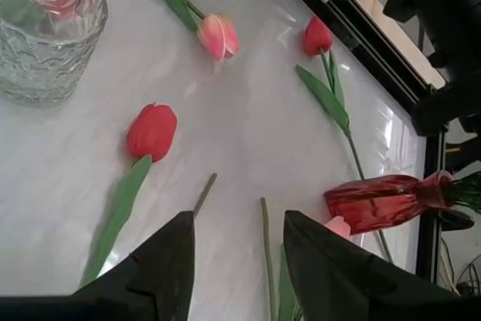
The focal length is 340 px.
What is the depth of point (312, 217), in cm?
35.5
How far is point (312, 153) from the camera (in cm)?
38.1
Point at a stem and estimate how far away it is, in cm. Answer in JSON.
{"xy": [263, 203], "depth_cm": 32.1}
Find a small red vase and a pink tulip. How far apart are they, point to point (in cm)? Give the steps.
Small red vase: pixel (377, 203), depth ≈ 33.9 cm
Pink tulip: pixel (218, 36), depth ≈ 30.5 cm
Gap in the image plane ≈ 22.4 cm
Depth gap = 33.9 − 30.5 = 3.4 cm
Straight-line distance = √(gap in the image plane² + depth gap²) = √(22.4² + 3.4²) = 22.7 cm
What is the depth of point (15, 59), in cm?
18.4
